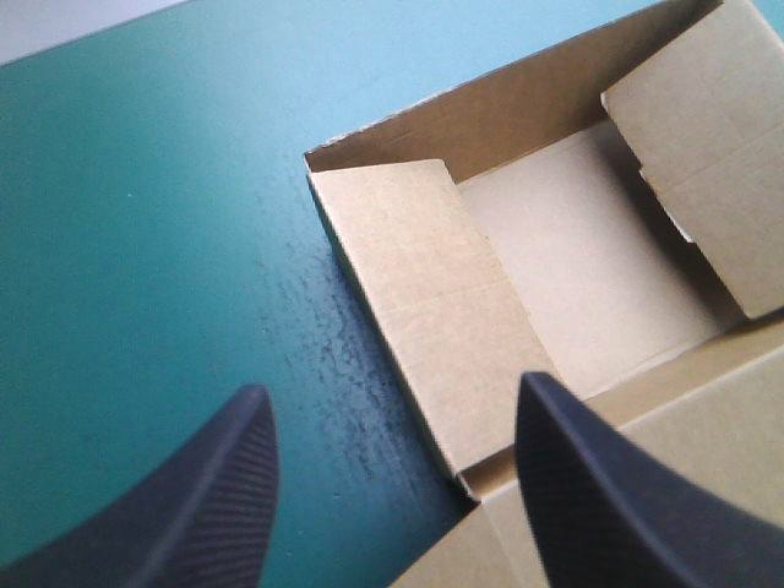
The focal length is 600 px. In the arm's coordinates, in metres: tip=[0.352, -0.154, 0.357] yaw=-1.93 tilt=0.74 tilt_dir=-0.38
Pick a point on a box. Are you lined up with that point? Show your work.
Box: at (507, 244)
Going straight down, the gripper lands at: (385, 481)
Error right in the image: about 0.091 m
Error up in the image: about 0.156 m
Image right, in the arm's axes = (cos(yaw), sin(yaw)) = (cos(-1.93), sin(-1.93)) = (-0.352, -0.936)
Image up, in the arm's axes = (-sin(yaw), cos(yaw)) = (0.936, -0.352)
Move = error right * image right + error up * image up = 0.091 * (-0.352, -0.936) + 0.156 * (0.936, -0.352) = (0.114, -0.140) m
Target = tip + move = (0.352, -0.154) + (0.114, -0.140) = (0.466, -0.294) m
Length of the move = sqrt(0.114^2 + (-0.140)^2) = 0.181 m
Lined up (within 0.02 m)? 0.181 >= 0.02, so no
